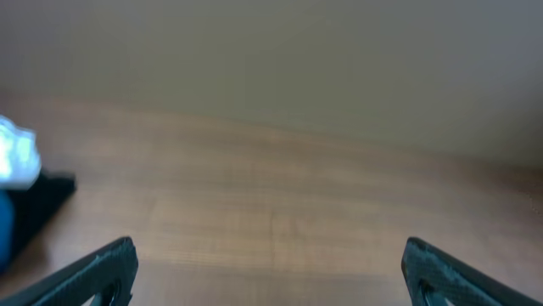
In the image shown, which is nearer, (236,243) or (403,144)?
(236,243)

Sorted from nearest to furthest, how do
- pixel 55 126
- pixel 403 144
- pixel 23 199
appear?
pixel 23 199
pixel 55 126
pixel 403 144

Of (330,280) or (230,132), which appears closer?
(330,280)

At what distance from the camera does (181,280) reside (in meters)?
0.289

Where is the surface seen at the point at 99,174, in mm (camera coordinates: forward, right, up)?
(397, -251, -30)

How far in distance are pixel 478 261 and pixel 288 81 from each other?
1.498ft

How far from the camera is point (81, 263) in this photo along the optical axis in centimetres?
7.2

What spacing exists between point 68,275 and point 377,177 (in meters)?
0.562

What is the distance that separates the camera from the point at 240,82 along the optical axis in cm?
58.3

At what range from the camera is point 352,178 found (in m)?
0.535

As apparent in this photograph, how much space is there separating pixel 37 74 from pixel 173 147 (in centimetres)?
33.0

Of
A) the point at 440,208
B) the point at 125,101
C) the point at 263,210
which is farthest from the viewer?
the point at 125,101

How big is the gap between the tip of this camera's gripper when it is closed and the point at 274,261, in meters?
0.258

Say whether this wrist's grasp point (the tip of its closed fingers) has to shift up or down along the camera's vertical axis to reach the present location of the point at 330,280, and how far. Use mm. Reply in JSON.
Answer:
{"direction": "down", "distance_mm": 118}

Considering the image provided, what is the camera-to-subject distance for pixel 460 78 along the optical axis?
2.004 feet

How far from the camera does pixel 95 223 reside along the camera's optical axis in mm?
326

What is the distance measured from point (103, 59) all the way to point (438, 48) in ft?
2.232

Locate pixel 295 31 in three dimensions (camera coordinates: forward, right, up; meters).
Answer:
(0.532, 0.045, 0.238)

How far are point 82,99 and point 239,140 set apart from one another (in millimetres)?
346

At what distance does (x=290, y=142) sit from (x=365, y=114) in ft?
0.634

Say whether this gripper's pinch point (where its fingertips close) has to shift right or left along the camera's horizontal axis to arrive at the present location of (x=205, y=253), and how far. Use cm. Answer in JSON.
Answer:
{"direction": "left", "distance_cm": 7.7}

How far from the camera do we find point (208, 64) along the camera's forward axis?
1.826ft

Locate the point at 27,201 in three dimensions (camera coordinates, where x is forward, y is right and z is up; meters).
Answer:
(0.305, -0.274, -0.053)

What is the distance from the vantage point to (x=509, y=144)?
2.385 ft

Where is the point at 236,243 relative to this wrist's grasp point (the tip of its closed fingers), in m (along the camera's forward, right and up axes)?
(0.251, -0.044, -0.079)

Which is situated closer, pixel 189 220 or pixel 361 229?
pixel 189 220

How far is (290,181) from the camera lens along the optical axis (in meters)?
0.486
